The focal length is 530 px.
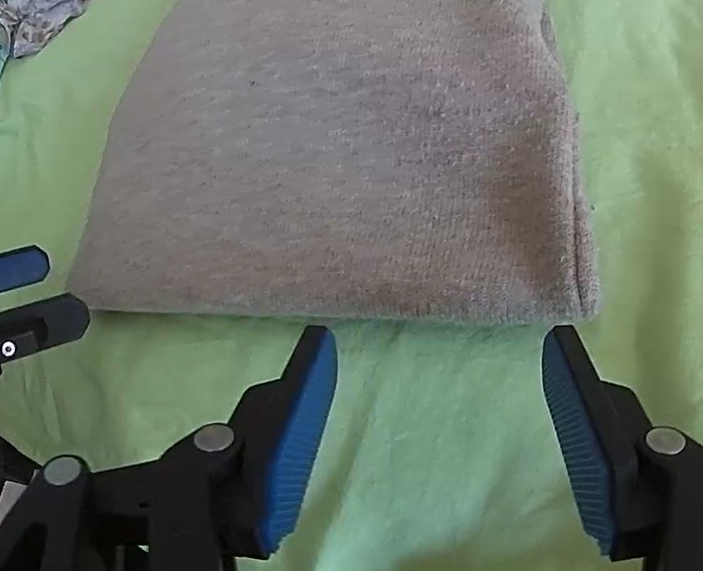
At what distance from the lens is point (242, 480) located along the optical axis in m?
0.08

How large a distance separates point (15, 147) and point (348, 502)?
0.42 metres

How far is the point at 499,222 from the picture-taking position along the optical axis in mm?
162

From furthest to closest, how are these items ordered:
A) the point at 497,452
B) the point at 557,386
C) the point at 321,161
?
the point at 321,161 → the point at 497,452 → the point at 557,386

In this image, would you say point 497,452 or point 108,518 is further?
point 497,452

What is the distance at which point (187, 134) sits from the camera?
0.714 ft

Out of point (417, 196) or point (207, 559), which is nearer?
point (207, 559)

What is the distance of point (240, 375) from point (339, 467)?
55 mm

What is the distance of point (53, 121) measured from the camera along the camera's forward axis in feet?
1.28

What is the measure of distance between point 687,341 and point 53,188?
14.71 inches

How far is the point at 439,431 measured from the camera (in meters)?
0.17

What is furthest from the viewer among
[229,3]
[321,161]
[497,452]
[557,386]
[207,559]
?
[229,3]

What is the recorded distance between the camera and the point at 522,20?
0.555ft

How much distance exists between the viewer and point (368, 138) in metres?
0.19

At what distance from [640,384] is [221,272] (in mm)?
145

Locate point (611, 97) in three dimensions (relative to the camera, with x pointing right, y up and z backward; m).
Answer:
(0.114, 0.082, -0.203)

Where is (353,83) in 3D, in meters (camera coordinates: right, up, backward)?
(-0.001, 0.075, -0.189)

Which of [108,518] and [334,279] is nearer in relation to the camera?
[108,518]

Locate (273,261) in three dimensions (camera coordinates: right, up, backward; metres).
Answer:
(-0.026, 0.008, -0.180)

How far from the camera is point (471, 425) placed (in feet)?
0.54

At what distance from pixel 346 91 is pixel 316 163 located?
2.9cm

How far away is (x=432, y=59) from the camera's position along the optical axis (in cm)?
17.7

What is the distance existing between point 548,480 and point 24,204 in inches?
14.82
